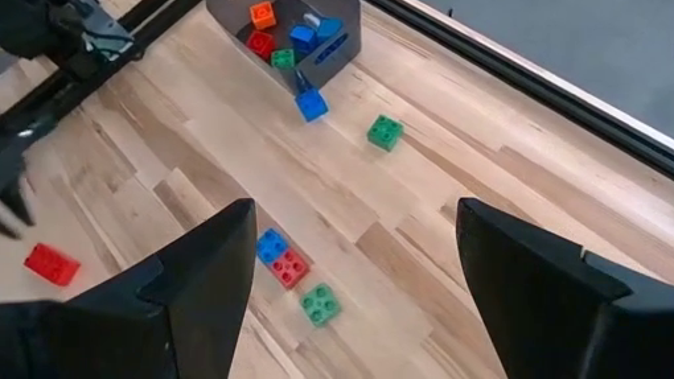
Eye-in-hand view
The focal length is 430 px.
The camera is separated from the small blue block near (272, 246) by forty-eight centimetres.
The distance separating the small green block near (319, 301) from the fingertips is thirty-seven centimetres.
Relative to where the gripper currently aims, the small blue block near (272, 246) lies six centimetres left and twenty-two centimetres down.
